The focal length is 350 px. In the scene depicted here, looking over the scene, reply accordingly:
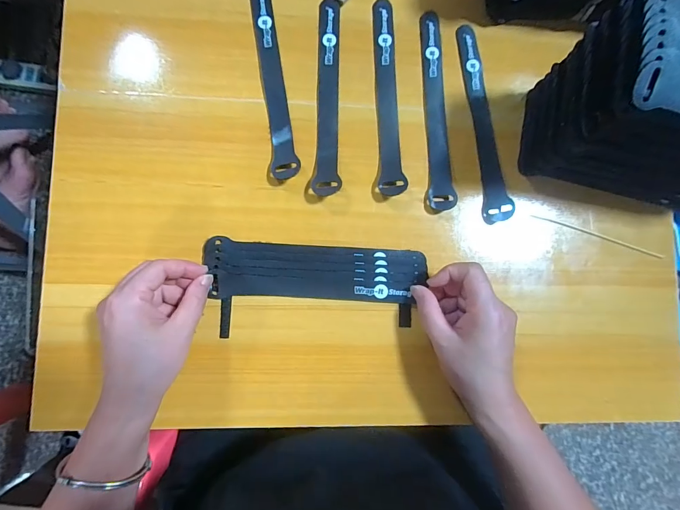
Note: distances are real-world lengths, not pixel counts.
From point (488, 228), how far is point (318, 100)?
209 millimetres

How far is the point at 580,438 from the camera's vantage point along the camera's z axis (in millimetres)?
904

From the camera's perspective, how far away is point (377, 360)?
32.4 centimetres

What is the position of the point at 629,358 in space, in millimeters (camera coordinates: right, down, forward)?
(290, 103, 355)

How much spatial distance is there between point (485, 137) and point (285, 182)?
0.20 metres

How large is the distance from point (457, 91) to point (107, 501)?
1.502ft

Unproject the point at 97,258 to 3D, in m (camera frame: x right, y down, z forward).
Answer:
(-0.215, 0.003, 0.315)

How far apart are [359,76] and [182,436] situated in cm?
42.6

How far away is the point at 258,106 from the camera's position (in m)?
0.34

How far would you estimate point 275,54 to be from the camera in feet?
1.16

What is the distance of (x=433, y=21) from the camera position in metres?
0.38

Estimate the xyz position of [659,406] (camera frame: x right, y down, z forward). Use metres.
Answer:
(0.313, 0.148, 0.348)

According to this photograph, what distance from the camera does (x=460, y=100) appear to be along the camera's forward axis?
363 millimetres

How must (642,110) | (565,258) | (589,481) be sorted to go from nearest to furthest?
(642,110) → (565,258) → (589,481)

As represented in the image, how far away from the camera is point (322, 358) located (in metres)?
0.33

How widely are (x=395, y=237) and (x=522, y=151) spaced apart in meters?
0.16

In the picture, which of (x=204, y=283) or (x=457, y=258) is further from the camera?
(x=457, y=258)

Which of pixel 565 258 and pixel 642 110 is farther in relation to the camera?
pixel 565 258

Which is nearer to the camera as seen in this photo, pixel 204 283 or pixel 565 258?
pixel 204 283

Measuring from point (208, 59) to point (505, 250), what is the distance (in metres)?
0.34

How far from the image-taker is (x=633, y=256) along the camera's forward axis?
35.9 cm

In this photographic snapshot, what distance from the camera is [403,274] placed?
12.89 inches

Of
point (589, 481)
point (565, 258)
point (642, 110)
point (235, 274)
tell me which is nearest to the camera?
point (642, 110)
